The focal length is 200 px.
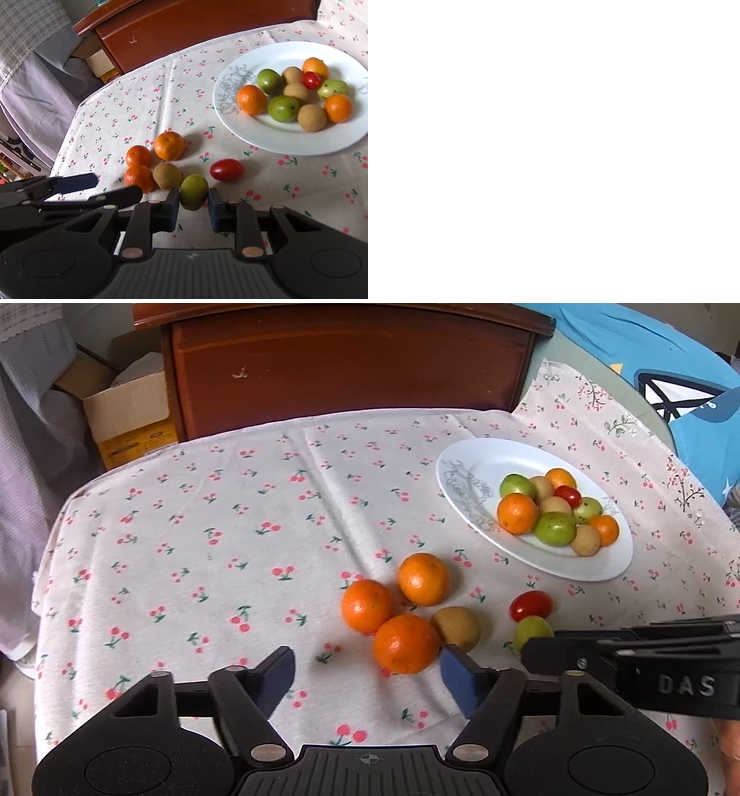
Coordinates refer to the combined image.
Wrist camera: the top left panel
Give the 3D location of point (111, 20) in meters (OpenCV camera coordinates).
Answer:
(-0.141, -0.243, 0.315)

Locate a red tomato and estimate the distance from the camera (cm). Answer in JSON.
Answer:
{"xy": [227, 169], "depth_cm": 17.5}

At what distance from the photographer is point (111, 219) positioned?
79 mm

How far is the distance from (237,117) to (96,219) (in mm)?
172

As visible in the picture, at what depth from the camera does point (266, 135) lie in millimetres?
181

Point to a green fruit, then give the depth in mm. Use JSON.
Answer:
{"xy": [194, 192], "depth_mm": 139}

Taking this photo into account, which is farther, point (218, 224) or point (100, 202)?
point (100, 202)

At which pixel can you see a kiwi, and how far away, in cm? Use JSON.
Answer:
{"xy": [167, 176], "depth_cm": 19.3}

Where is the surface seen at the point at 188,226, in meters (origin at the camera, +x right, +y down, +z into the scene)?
(0.003, 0.067, 0.171)

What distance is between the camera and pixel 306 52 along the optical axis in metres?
0.23

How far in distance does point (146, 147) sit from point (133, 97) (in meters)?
0.14

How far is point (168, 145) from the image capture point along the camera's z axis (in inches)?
8.38

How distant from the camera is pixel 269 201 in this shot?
0.15m

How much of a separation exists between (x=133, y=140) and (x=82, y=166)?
0.10 m

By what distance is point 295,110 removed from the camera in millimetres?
167

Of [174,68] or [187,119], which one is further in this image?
[174,68]

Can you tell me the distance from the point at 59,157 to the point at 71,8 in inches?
24.05

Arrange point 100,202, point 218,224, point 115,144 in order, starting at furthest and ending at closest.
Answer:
point 115,144 > point 100,202 > point 218,224

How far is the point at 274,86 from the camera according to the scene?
20.1 cm

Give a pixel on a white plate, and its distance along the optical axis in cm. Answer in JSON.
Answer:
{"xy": [285, 52], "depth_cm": 24.7}

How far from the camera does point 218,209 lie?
0.10 meters
